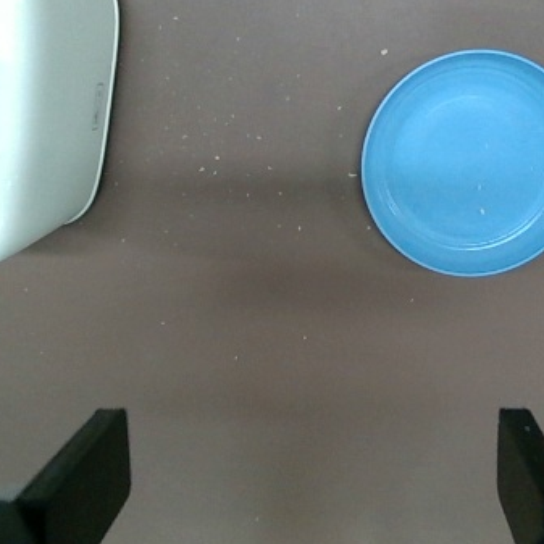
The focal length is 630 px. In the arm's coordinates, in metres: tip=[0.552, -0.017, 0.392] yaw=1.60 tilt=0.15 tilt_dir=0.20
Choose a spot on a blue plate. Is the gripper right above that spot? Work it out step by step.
Blue plate: at (477, 146)
Spot straight below the gripper: (331, 147)
Gap right in the picture ≈ 0.128 m
Gap up in the picture ≈ -0.001 m
Picture right, in the arm's axes = (cos(yaw), sin(yaw)) = (cos(1.60), sin(1.60)) = (-0.029, 1.000)
Picture up, in the arm's axes = (-sin(yaw), cos(yaw)) = (-1.000, -0.029)
Move = gap right * picture right + gap up * picture up = 0.128 * (-0.029, 1.000) + (-0.001) * (-1.000, -0.029) = (-0.003, 0.128) m
Target = tip + move = (0.552, -0.017) + (-0.003, 0.128) = (0.549, 0.111) m
Length of the move = sqrt((-0.003)^2 + 0.128^2) = 0.128 m
Lined up (within 0.02 m)? 0.128 >= 0.02, so no
